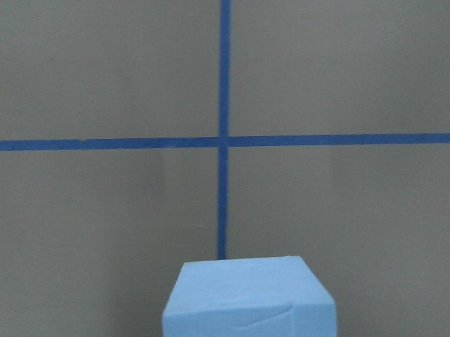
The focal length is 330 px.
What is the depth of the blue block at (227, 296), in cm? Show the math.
Physical size ~ 7.0 cm
Endpoints: (170, 296), (330, 296)
Size in pixels = 330 - 170 = 160 px
Distance from the camera = focal length * physical size / size in pixels = 330 * 7.0 / 160 = 14.4 cm
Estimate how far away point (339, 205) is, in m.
0.324
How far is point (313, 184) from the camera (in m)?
0.322
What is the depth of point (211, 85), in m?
0.316
